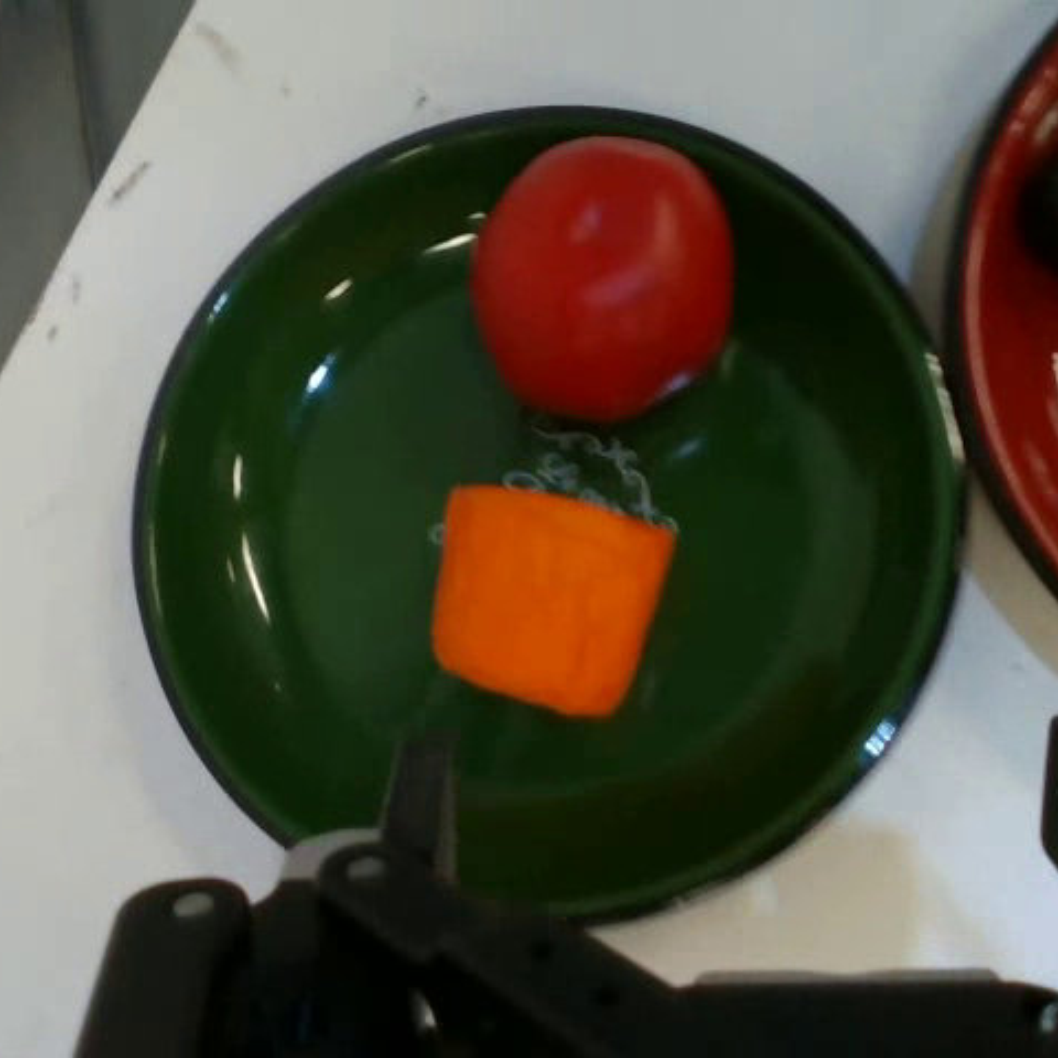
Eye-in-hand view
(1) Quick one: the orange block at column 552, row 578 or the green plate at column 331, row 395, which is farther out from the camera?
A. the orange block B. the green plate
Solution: B.
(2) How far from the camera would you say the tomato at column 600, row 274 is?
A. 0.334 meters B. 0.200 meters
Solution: A.
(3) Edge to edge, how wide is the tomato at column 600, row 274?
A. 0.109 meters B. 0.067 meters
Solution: B.
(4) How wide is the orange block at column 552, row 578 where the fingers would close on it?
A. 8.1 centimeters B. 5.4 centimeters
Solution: B.
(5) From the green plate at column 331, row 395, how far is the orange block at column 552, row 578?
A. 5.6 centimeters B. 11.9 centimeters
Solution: B.
